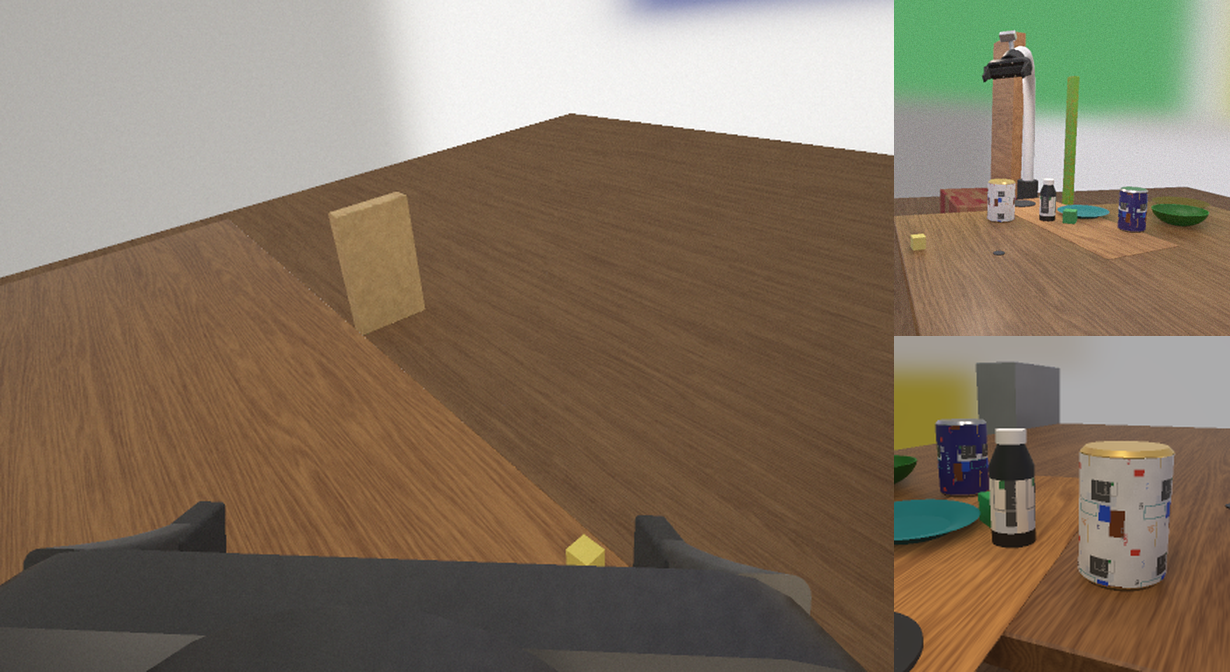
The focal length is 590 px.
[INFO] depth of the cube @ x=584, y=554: 0.6 m
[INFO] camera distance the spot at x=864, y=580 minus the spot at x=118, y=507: 0.6 m
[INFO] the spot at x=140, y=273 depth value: 1.4 m
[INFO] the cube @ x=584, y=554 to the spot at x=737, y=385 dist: 1.7 m
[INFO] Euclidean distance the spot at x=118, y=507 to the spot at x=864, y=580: 1.6 m
